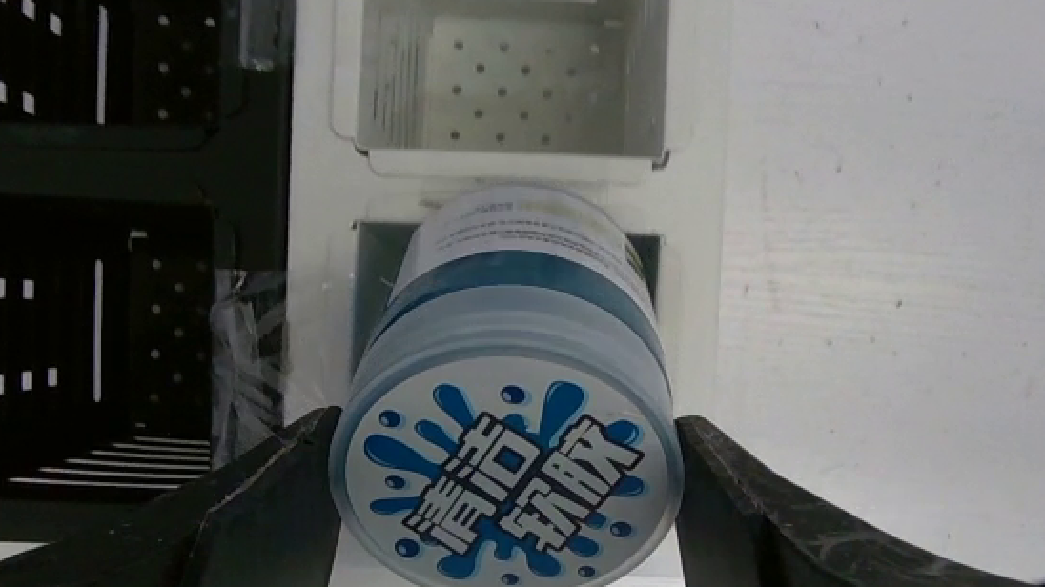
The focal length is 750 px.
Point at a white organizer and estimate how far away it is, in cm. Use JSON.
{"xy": [506, 27], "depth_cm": 28.8}
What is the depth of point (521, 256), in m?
0.14
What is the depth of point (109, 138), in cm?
17.9
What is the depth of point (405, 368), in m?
0.12
